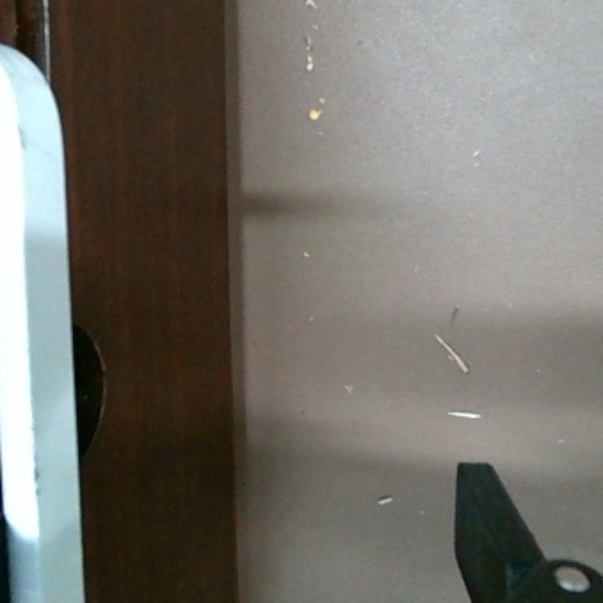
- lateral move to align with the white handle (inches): left by 1.6
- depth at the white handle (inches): 4.6
